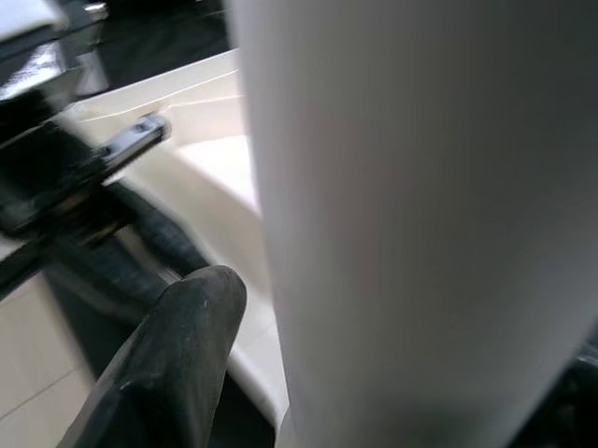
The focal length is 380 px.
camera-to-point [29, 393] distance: 875mm
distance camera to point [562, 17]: 87mm
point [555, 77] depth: 87mm
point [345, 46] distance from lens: 98mm
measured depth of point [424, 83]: 93mm
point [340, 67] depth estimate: 100mm
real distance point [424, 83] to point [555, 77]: 29mm
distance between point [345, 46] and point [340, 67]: 5mm
